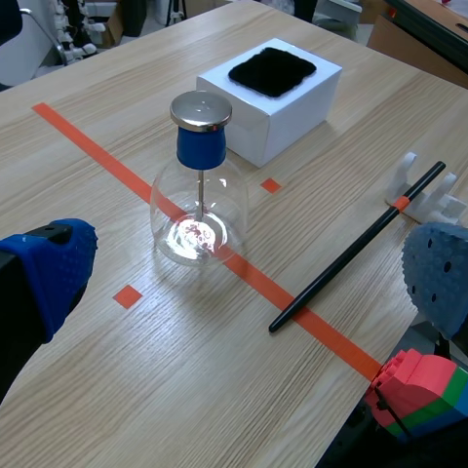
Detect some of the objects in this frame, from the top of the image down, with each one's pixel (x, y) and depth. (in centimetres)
white plastic holder: [60, 21], 166.5 cm
cardboard box: [112, 36], 208.5 cm
white plastic holder: [73, 55], 178.3 cm
white box: [260, 128], 43.6 cm
clear glass jar: [199, 205], 32.3 cm
white plastic holder: [438, 206], 41.8 cm

